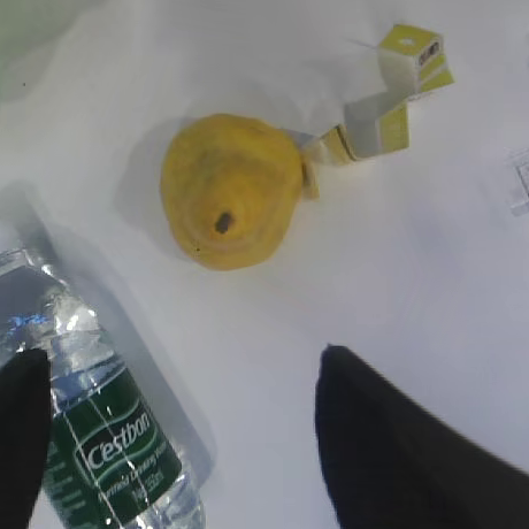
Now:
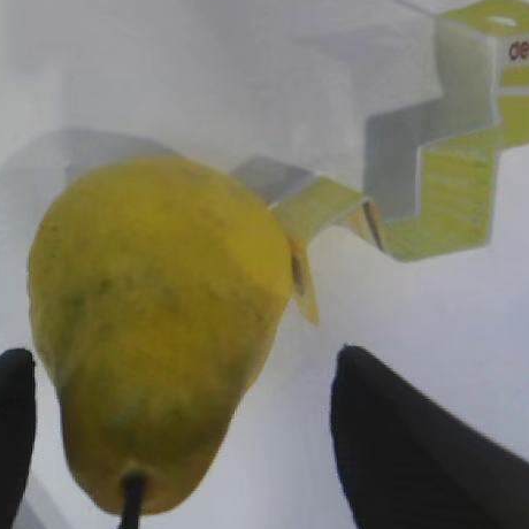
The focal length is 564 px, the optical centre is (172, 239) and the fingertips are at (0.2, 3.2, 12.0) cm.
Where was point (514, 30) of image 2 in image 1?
[416, 47]
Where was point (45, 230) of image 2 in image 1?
[169, 153]
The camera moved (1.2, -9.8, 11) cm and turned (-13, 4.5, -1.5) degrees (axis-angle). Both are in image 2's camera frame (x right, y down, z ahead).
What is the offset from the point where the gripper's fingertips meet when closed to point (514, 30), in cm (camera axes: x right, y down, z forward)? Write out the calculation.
In image 1: (416, 47)
Lens distortion: small
Without the rotation = (416, 47) rotated by (13, -4.5, 1.5) degrees = (395, -94)
Parallax in y = -94 - 30 = -124 px
Pixels from centre = -94 - 239 = -333 px
Depth = (focal length * move down - pixels from centre * move ahead) / parallax = (564 * (-9.8) - (-333) * 11) / (-124) = (-5527.2 - (-3663)) / (-124) = -1864.2 / (-124) = 15.0 cm
Right of the camera ~ 8.9 cm
Down from the camera ~ -5.5 cm
From the fingertips = (right, down, depth) - fingertips = (8.9, -5.5, 15.0) - (0.2, 3.2, 12.0) = (8.7, -8.7, 3.0) cm
Between the fingers? no
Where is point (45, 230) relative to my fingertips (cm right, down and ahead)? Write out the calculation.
In image 1: (169, 153)
Lens distortion: small
Without the rotation = (169, 153) rotated by (13, -4.5, 1.5) degrees = (127, 14)
Parallax in y = 14 - 230 = -216 px
Pixels from centre = 14 - 239 = -225 px
Depth = (focal length * move down - pixels from centre * move ahead) / parallax = (564 * (-9.8) - (-225) * 11) / (-216) = (-5527.2 - (-2475)) / (-216) = -3052.2 / (-216) = 14.1 cm
Right of the camera = (x - centre x) * depth / focal length = (45 - 172) * 14.1 / 564 = -3.2 cm
Down from the camera = (y - centre y) * depth / focal length = (230 - 239) * 14.1 / 564 = -0.2 cm
From the fingertips = (right, down, depth) - fingertips = (-3.2, -0.2, 14.1) - (0.2, 3.2, 12.0) = (-3.4, -3.4, 2.1) cm
Between the fingers? no
